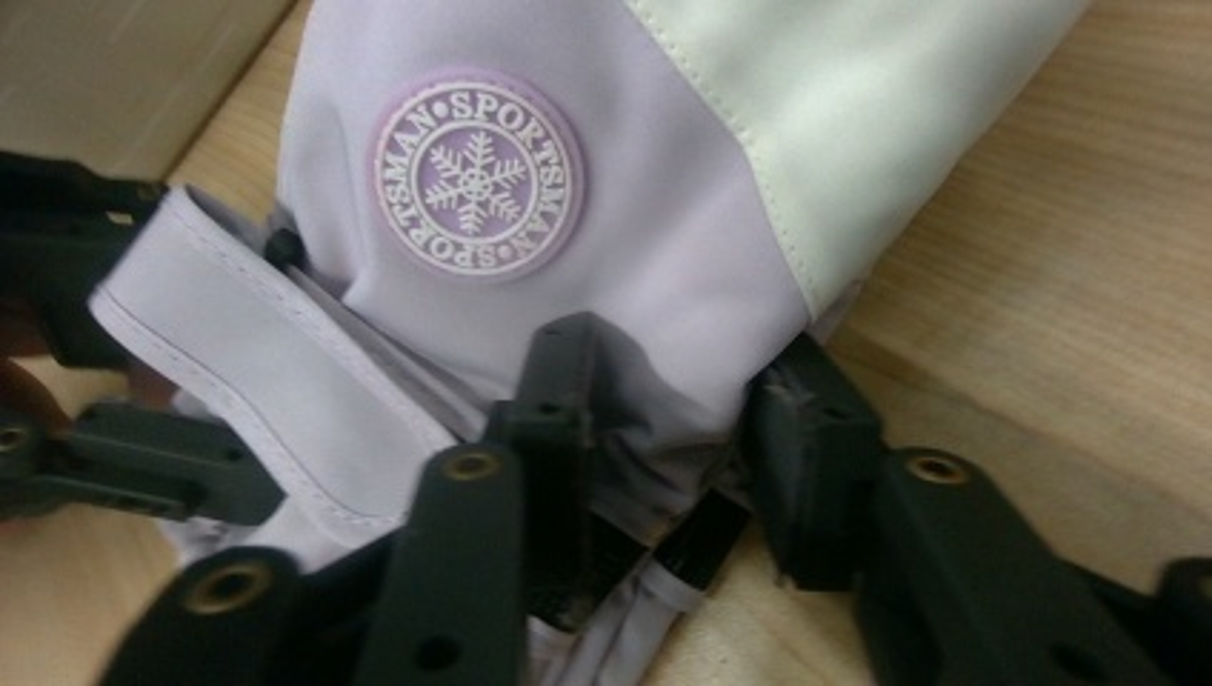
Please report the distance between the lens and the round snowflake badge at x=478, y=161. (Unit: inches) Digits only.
3.7
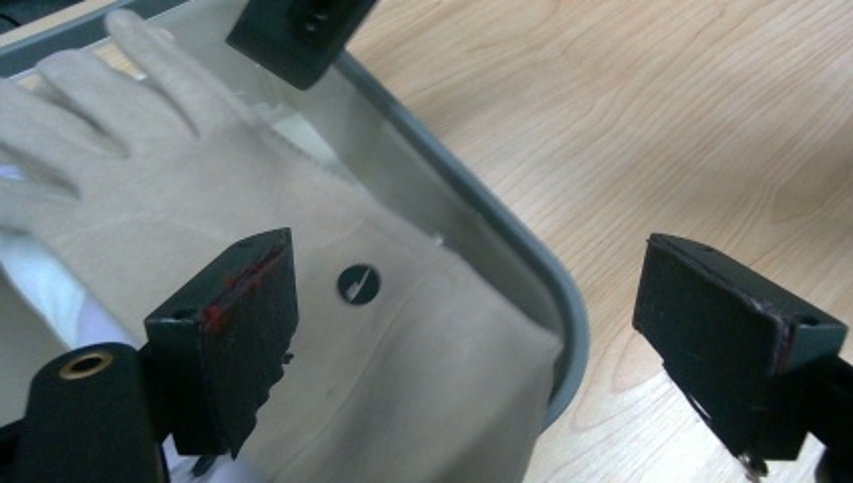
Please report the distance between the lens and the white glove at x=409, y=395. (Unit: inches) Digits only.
4.4
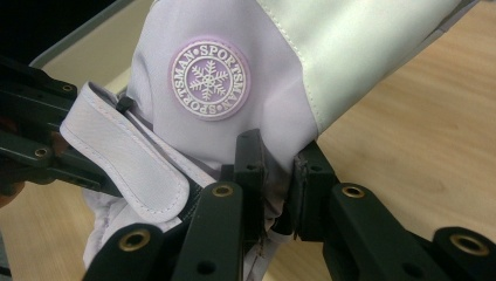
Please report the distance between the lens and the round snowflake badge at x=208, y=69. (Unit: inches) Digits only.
3.3
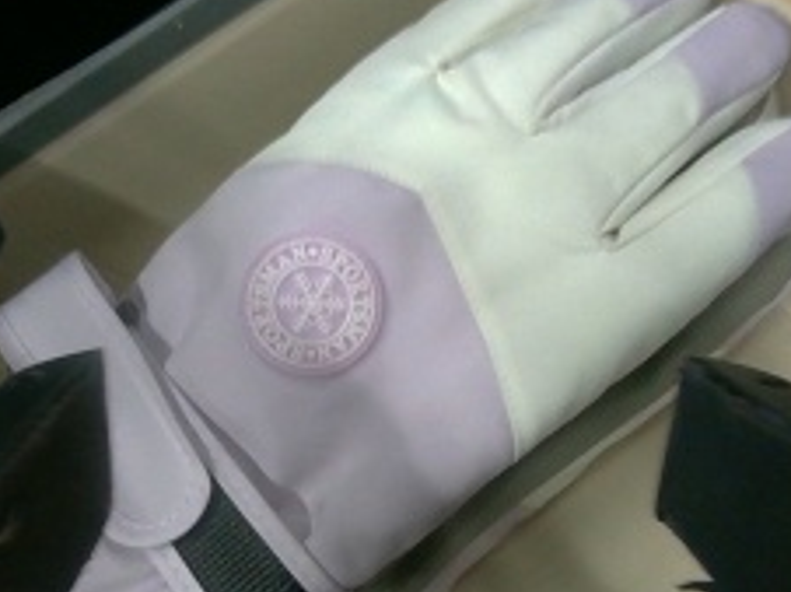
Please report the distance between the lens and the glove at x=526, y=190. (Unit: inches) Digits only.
6.4
